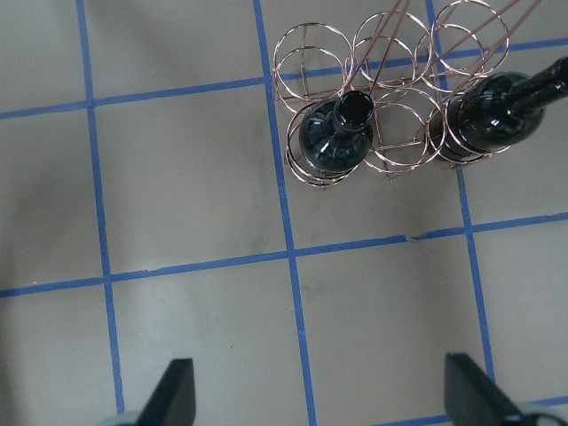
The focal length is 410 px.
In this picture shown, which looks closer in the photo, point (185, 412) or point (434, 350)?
point (185, 412)

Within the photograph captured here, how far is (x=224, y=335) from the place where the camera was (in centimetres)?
53.6

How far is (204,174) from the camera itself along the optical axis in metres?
0.548

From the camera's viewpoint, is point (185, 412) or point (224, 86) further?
point (224, 86)

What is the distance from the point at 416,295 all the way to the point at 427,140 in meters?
0.202

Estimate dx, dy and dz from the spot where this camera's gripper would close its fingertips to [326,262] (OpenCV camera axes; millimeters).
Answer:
(38, 8, 383)

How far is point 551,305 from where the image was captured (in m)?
0.541

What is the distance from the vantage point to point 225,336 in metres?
0.536

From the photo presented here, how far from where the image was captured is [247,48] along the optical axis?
0.559 m

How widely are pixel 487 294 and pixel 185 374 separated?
0.508m

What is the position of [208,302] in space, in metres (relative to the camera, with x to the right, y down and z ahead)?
(-0.107, 0.120, 0.538)

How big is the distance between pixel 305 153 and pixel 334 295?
222 mm

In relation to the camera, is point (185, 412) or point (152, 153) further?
point (152, 153)

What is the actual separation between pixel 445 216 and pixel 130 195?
42.1 cm

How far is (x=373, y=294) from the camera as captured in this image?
0.540 m

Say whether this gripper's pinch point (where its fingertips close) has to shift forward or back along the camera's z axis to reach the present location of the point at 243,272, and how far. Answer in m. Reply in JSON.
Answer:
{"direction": "forward", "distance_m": 0.381}

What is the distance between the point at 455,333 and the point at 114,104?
54.7 cm

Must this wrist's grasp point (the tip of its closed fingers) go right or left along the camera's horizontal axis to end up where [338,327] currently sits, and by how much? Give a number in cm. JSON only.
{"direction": "right", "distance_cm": 5.4}

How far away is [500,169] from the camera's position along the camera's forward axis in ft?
1.809

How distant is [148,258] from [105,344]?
0.409 ft

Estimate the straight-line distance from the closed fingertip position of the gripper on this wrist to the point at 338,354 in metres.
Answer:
0.401

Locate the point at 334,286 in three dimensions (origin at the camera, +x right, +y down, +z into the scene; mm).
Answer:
(59, 100, 540)

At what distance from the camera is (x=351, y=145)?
372 millimetres

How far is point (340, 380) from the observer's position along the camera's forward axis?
0.533 m

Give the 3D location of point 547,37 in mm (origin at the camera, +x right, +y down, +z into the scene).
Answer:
(357, -239, 564)
